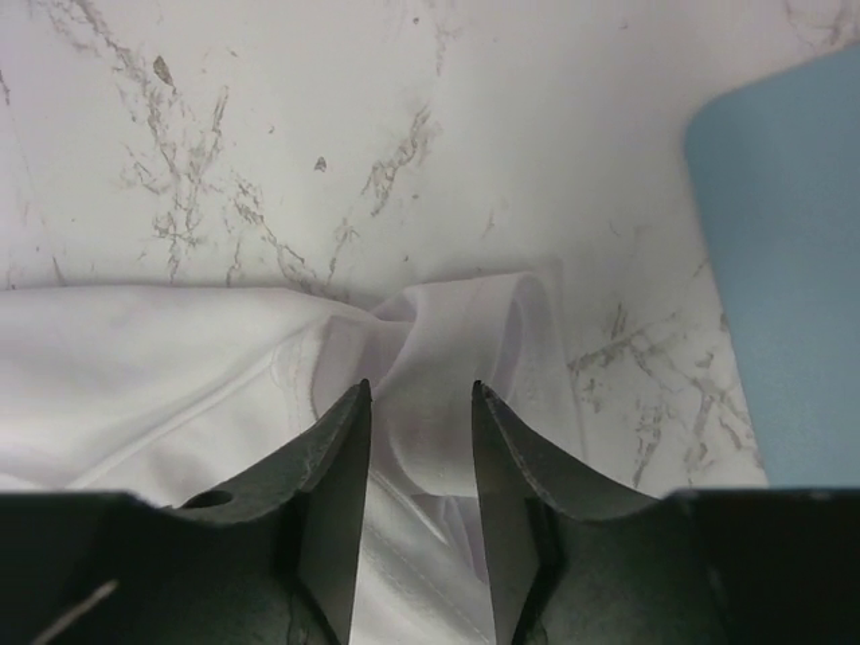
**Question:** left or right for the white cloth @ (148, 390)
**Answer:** Easy: left.

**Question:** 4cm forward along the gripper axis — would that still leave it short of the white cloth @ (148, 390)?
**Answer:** yes

